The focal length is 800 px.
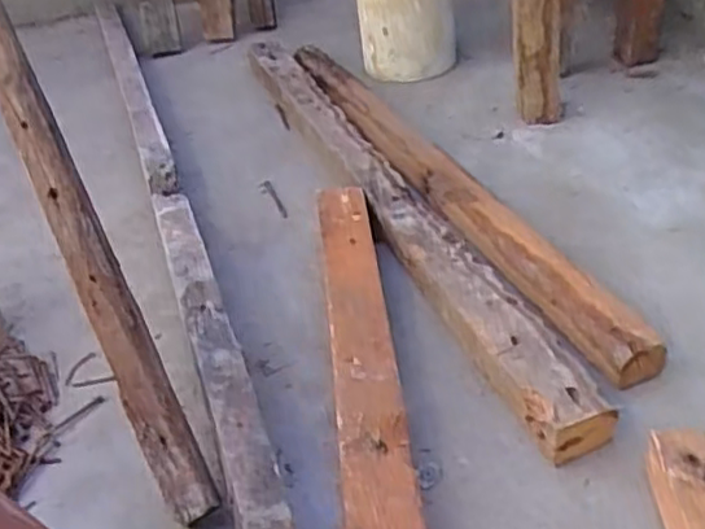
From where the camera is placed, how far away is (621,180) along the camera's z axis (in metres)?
1.07

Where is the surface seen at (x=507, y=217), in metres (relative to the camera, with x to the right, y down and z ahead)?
(0.184, -0.056, 0.958)

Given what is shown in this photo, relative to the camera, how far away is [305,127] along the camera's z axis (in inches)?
50.92

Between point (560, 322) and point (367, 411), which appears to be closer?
point (367, 411)

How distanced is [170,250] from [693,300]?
23.12 inches

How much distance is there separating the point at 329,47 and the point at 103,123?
1.866ft

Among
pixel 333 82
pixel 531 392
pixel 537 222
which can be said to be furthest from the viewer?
pixel 333 82

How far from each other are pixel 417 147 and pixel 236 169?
30.6cm

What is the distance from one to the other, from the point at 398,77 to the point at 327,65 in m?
0.14

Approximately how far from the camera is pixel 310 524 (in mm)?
656

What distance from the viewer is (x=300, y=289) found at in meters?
0.94

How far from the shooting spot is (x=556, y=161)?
1.13 meters

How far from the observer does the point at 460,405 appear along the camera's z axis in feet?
2.51

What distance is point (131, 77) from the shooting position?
5.132 ft

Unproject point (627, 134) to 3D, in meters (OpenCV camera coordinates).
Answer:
(0.414, -0.196, 1.208)

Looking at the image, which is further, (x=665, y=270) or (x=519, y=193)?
(x=519, y=193)

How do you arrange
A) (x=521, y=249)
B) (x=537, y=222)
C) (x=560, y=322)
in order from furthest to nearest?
(x=537, y=222) > (x=521, y=249) > (x=560, y=322)

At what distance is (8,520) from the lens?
35.6 cm

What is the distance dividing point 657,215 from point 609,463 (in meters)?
0.42

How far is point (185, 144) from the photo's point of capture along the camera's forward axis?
1279 mm

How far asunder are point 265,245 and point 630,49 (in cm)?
78.8

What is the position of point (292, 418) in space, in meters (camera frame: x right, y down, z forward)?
(-0.058, 0.148, 0.773)

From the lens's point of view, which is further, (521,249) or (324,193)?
(324,193)
